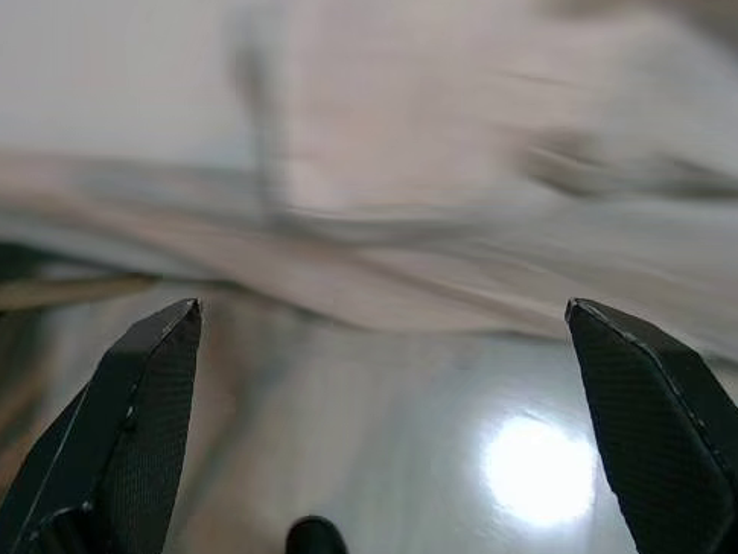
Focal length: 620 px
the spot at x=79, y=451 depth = 7.1 cm
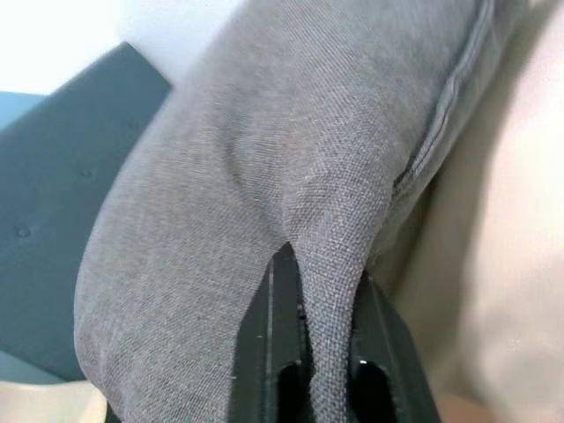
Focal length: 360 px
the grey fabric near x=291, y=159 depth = 11.3 cm
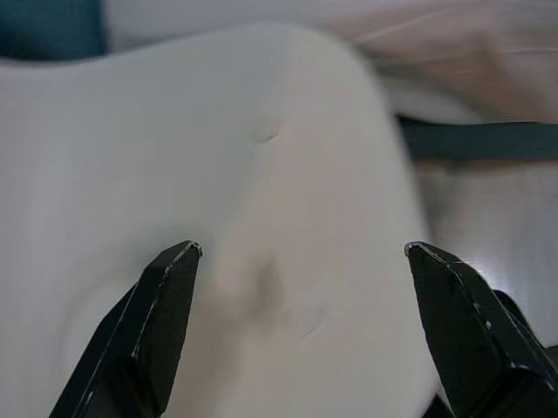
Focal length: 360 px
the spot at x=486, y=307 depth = 7.4 cm
